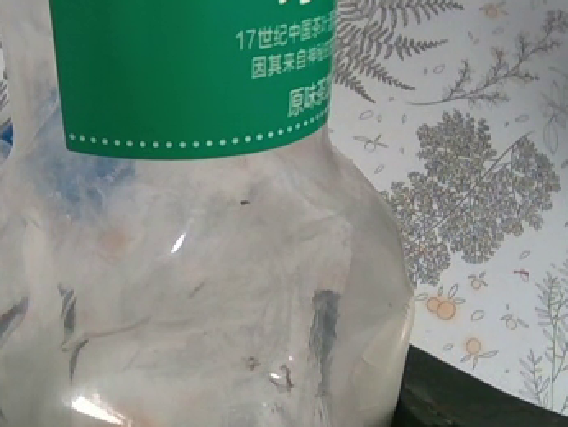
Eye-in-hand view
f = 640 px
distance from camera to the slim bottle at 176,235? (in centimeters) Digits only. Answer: 7.1
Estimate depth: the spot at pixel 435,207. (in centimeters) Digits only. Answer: 39.9
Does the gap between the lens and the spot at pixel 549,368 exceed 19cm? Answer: yep
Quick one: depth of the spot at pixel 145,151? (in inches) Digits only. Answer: 2.6
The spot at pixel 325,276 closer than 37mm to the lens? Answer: nope
